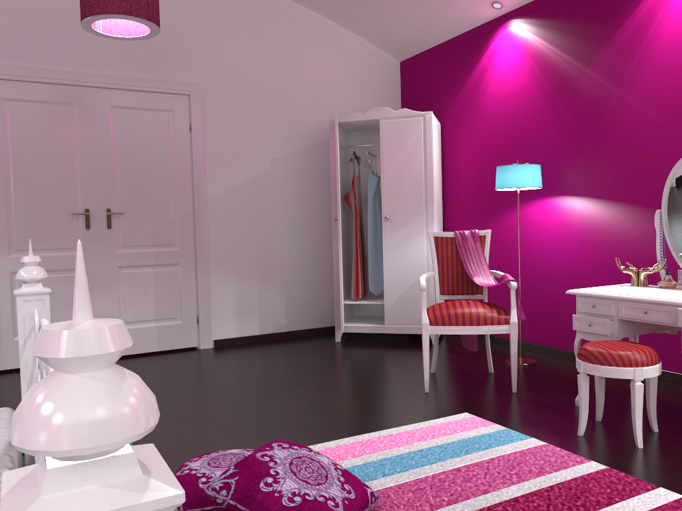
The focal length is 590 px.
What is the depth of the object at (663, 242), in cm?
305.5
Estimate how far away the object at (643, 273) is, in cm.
307.2
